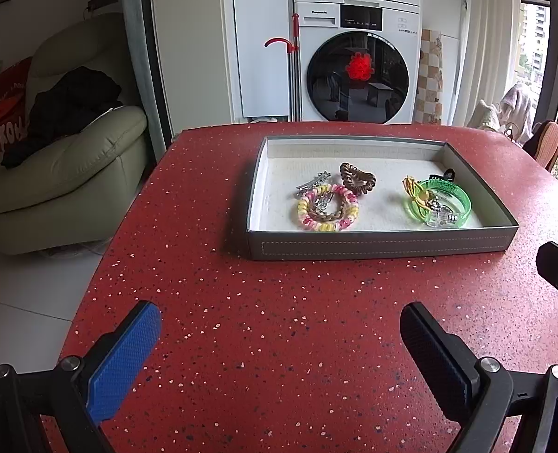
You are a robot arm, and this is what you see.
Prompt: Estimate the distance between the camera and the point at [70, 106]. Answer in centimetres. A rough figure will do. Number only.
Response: 88

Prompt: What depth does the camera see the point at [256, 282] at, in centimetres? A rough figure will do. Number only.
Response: 25

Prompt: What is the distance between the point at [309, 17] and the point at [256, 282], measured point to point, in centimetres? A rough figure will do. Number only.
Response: 120

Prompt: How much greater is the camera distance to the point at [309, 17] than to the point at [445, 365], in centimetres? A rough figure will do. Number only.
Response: 91

